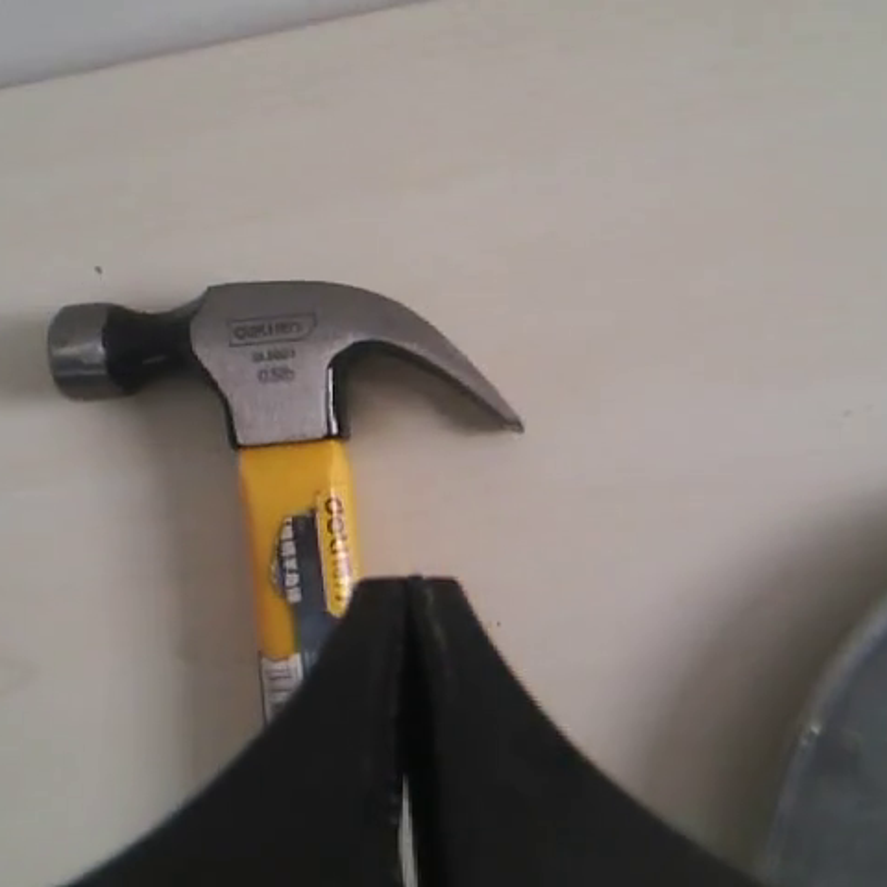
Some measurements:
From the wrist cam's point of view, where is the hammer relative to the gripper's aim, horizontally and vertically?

Left 3.0cm / up 1.4cm.

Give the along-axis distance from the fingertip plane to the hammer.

Approx. 9.1cm.

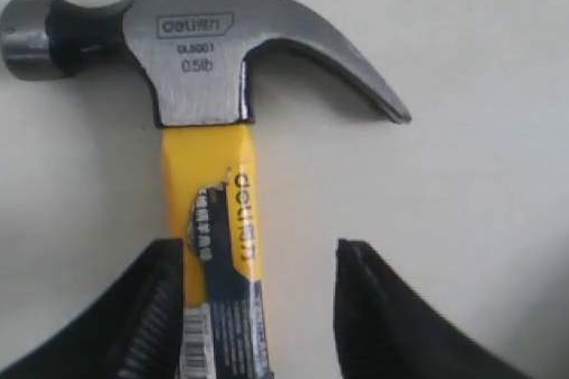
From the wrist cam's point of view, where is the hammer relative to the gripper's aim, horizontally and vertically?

Left 1.8cm / up 4.6cm.

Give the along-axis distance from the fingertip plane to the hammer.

Approx. 3.8cm.

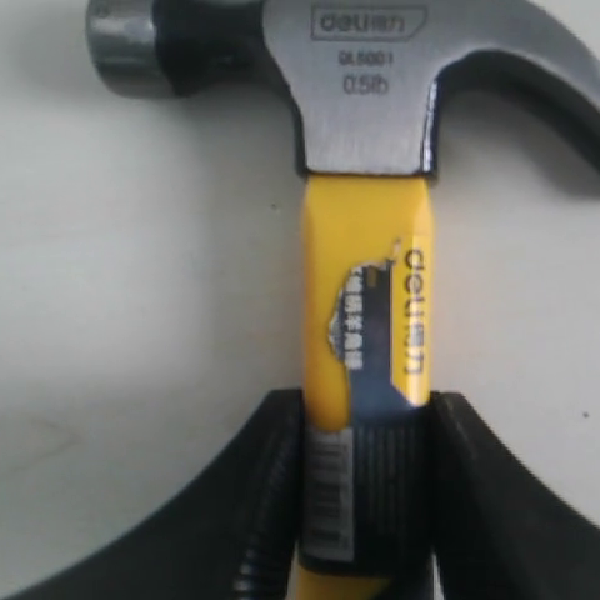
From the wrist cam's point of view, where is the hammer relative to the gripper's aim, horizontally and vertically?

Left 0.1cm / up 6.7cm.

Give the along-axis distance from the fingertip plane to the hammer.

Approx. 0.5cm.

